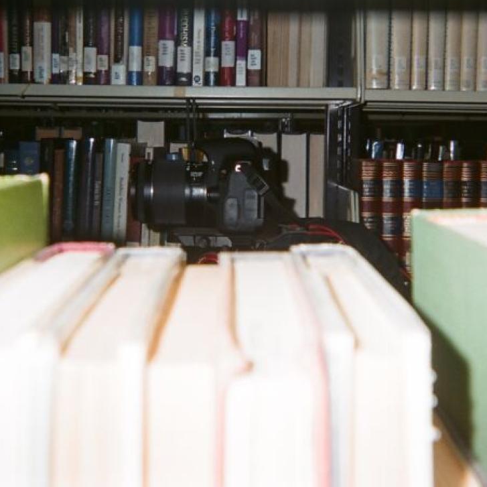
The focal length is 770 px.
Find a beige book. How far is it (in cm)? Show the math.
Position in the image: (295, 170)
Edge pixels: (293, 134), (299, 216)
Apparent size = √((299 - 293)² + (216 - 134)²) = 82 px
Physical size ≈ 17.3 cm
Depth = focal length × physical size / apparent size = 770 × 17.3 / 82 = 162.5 cm
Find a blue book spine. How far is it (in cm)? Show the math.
Position in the image: (108, 189)
Edge pixels: (106, 240), (110, 138)
Apparent size = √((110 - 106)² + (240 - 138)²) = 102 px
Physical size ≈ 20.6 cm
Depth = focal length × physical size / apparent size = 770 × 20.6 / 102 = 155.5 cm
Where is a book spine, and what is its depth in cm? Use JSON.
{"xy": [75, 25], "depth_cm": 147.8}
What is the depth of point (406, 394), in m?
0.687
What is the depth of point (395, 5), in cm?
146.6
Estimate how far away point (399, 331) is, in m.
0.686
